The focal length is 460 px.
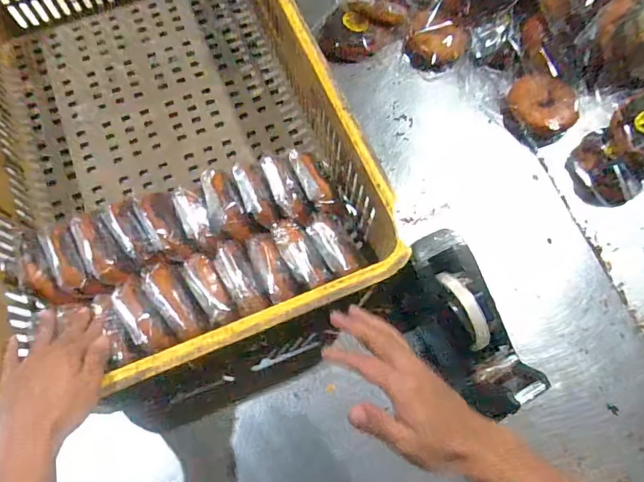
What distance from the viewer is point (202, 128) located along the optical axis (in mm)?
655

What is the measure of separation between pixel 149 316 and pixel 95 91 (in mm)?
393

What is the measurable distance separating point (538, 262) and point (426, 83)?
0.997ft

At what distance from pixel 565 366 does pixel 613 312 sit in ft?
0.314

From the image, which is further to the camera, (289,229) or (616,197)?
(616,197)

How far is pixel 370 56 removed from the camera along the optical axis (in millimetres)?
697

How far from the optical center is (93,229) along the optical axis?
50.6 cm

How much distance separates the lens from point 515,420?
533 millimetres

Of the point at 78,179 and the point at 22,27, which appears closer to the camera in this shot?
the point at 78,179

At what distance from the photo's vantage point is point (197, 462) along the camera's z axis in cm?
51.1

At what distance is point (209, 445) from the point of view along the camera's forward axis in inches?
20.35

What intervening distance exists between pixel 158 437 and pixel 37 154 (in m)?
0.417

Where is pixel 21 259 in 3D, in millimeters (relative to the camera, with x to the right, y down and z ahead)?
(-325, 20, 494)

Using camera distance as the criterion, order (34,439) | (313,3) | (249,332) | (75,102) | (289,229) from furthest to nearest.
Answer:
(313,3) → (75,102) → (289,229) → (249,332) → (34,439)

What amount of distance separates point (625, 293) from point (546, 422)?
0.657ft

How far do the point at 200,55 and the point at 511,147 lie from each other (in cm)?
48.2

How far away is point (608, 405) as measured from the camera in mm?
536

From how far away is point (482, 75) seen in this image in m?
0.681

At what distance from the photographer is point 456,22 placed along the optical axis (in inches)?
26.29

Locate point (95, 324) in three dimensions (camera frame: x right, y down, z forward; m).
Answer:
(-0.227, 0.084, 0.458)

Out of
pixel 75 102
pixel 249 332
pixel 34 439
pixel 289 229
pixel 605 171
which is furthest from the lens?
pixel 75 102

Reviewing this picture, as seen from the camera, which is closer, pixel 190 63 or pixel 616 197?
pixel 616 197

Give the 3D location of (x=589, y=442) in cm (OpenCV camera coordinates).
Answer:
(30.8, 23.2, 52.5)
